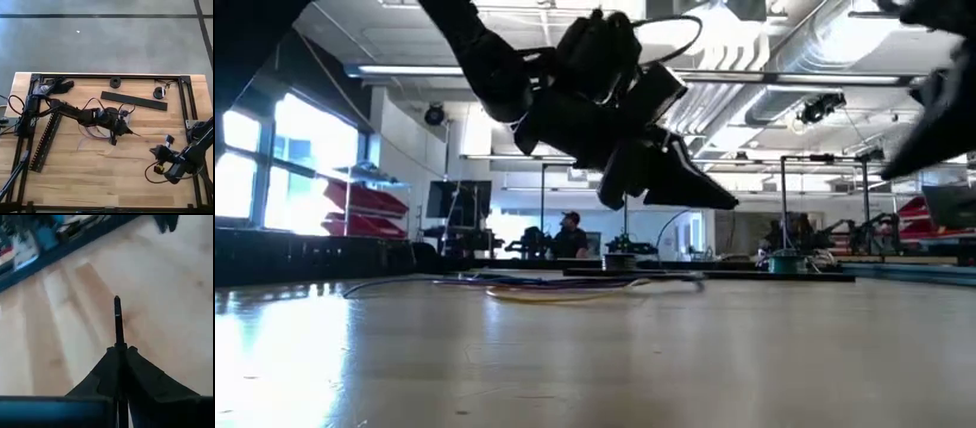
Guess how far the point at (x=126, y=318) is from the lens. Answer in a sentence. It's roughly 23.0 centimetres from the lens.
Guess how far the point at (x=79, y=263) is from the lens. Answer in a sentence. It's roughly 34.4 centimetres from the lens.
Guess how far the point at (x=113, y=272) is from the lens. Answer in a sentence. It's roughly 29.4 centimetres from the lens.
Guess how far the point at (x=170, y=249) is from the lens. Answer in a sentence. It's roughly 28.6 centimetres from the lens.
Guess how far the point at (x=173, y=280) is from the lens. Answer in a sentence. It's roughly 24.4 centimetres from the lens.
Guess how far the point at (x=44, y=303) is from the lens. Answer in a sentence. It's roughly 30.3 centimetres from the lens.
